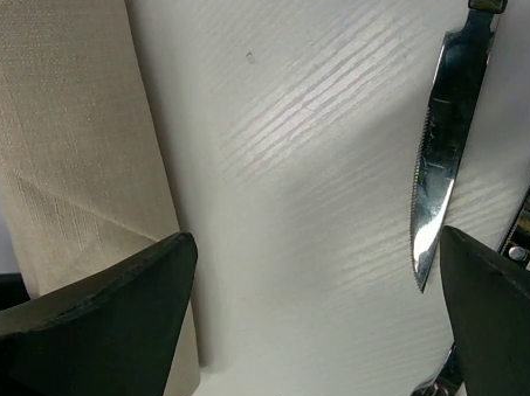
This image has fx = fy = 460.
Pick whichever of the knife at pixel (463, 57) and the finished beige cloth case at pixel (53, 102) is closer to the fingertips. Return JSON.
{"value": "knife"}

